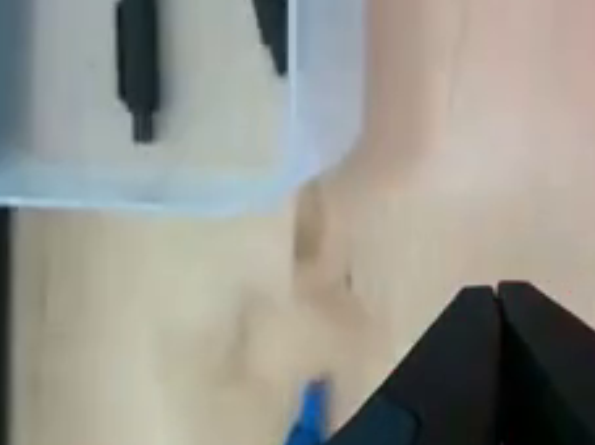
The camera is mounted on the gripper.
1. Is the spot at (x=496, y=396) nearer the camera than the spot at (x=310, y=184), or is it the reverse?
(A) the spot at (x=496, y=396)
(B) the spot at (x=310, y=184)
(A) the spot at (x=496, y=396)
2. Is the spot at (x=507, y=299) nearer the camera than the spot at (x=127, y=328), or is it the reverse?
(A) the spot at (x=507, y=299)
(B) the spot at (x=127, y=328)
(A) the spot at (x=507, y=299)
3. The spot at (x=355, y=391) — depth?
(A) 0.595 m
(B) 0.379 m
(C) 0.933 m
(D) 0.242 m
(D) 0.242 m
4. Checking: how far is the spot at (x=460, y=24) from my camera right now?
(A) 0.119 m
(B) 0.223 m
(B) 0.223 m
5. What is the depth value of the spot at (x=436, y=252)?
(A) 0.064 m
(B) 0.098 m
(C) 0.230 m
(D) 0.150 m
(C) 0.230 m
